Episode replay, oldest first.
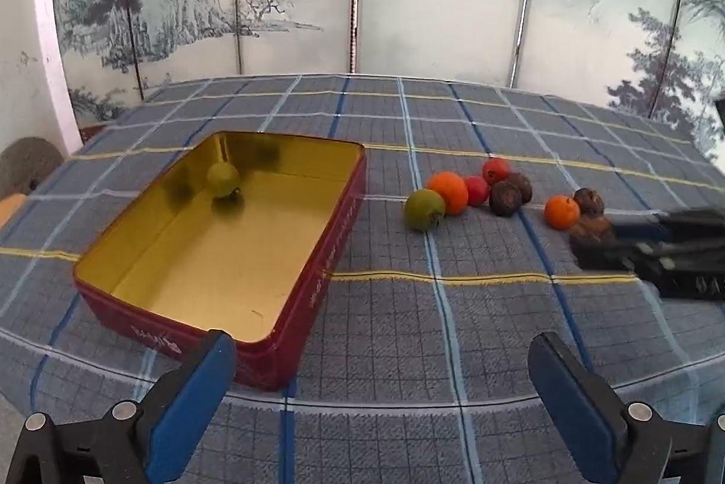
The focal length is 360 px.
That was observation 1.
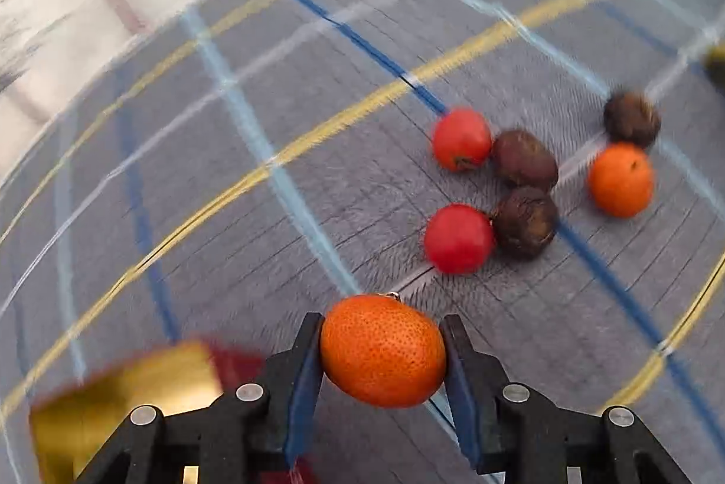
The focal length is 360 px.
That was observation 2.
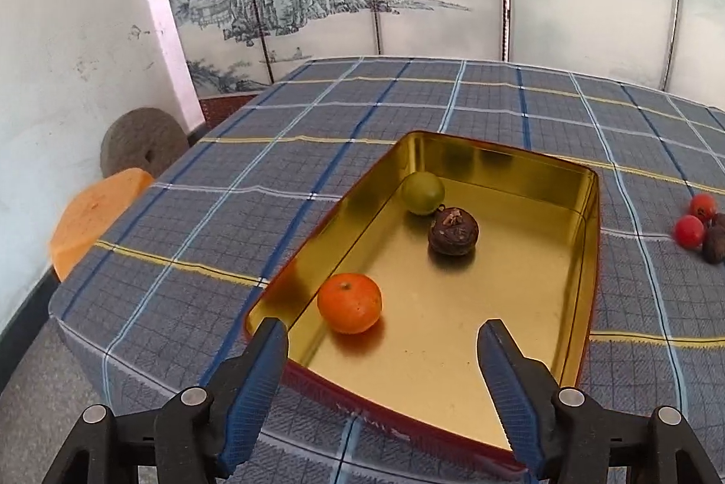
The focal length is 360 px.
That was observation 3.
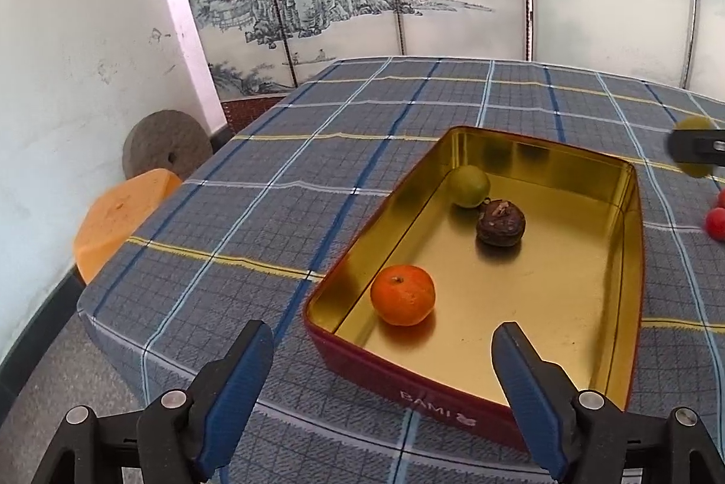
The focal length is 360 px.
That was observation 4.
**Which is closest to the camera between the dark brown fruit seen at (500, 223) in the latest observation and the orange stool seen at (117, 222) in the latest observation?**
dark brown fruit

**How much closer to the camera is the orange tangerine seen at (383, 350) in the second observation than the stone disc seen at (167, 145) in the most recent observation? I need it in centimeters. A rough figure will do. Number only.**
132

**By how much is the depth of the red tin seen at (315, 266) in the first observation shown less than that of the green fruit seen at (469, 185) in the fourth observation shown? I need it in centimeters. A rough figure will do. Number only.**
7

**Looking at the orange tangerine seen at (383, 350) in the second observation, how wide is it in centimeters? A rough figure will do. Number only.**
3

